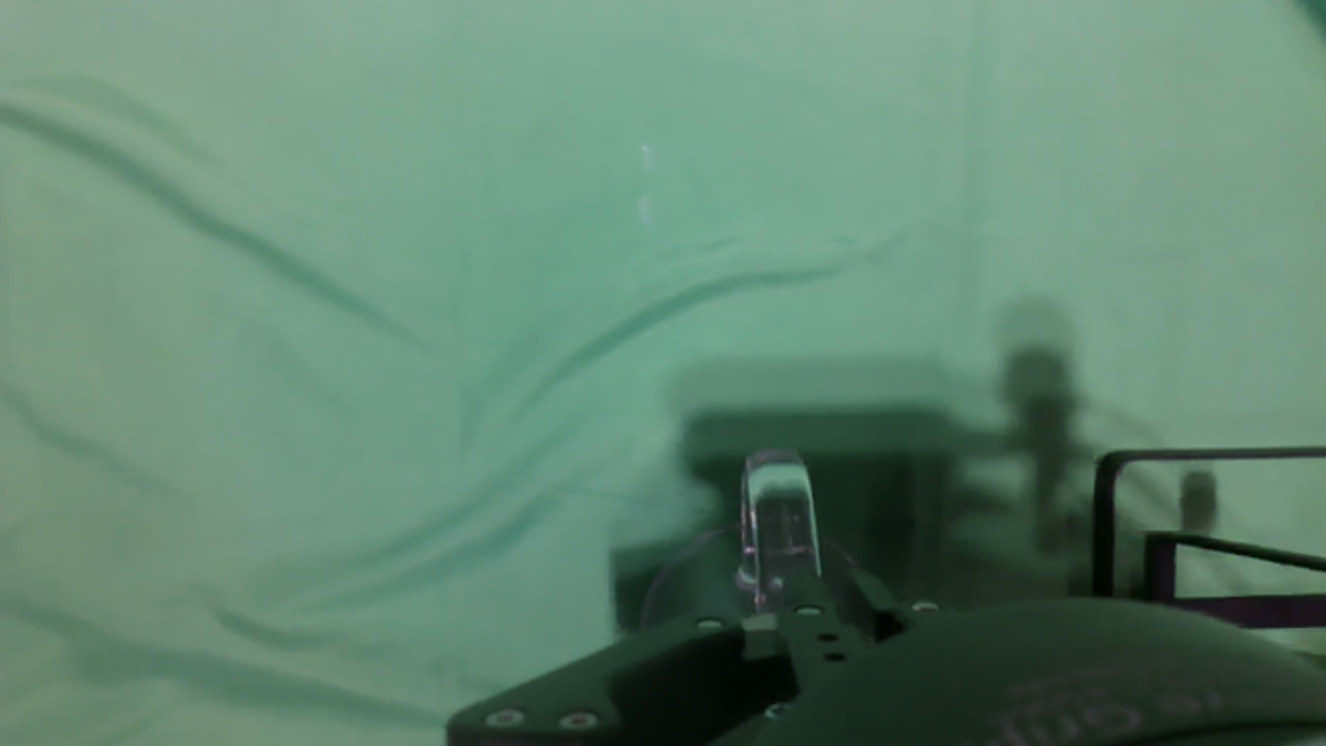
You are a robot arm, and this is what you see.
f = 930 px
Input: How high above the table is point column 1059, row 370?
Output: 0.0 centimetres
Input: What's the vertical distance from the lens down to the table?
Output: 33.8 centimetres
